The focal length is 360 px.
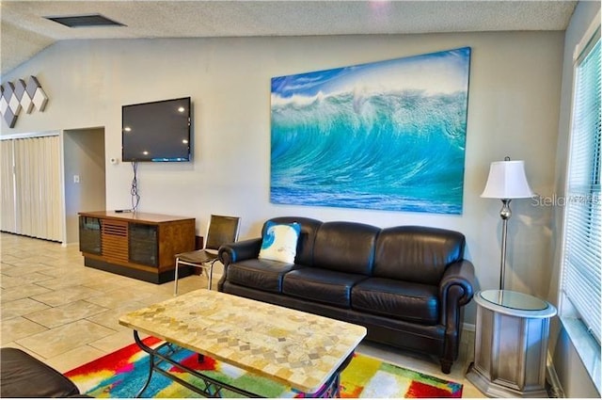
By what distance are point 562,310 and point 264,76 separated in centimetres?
345

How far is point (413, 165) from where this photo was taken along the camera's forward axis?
3.24 metres

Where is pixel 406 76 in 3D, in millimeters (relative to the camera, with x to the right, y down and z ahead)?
(965, -1123, 3242)

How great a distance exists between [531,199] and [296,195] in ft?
7.09

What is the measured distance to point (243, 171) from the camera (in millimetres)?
4281

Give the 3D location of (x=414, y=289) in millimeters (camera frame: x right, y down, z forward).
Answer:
(832, 656, 2609)

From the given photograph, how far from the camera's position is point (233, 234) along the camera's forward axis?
13.3 feet

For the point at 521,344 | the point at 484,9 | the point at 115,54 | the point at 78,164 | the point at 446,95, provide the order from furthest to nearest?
the point at 78,164 > the point at 115,54 > the point at 446,95 > the point at 484,9 > the point at 521,344

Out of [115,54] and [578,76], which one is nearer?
[578,76]

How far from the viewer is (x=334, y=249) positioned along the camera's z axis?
3.34 m

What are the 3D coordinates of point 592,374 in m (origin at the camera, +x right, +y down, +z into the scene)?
(1.31, 0.78, 1.60)

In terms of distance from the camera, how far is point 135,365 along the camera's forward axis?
239 centimetres

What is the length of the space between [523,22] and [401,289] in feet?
7.16

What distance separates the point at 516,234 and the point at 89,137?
6782 mm

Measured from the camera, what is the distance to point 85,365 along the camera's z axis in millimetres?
2393

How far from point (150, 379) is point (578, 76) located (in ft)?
10.7

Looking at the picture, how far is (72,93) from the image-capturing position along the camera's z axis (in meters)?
5.86

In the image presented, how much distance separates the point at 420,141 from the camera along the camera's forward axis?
126 inches

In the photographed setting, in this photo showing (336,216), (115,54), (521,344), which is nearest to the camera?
(521,344)

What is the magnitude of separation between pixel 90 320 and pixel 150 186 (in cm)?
235

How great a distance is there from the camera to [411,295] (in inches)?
98.8

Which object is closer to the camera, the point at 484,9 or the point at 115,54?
the point at 484,9

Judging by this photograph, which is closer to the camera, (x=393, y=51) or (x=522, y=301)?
(x=522, y=301)
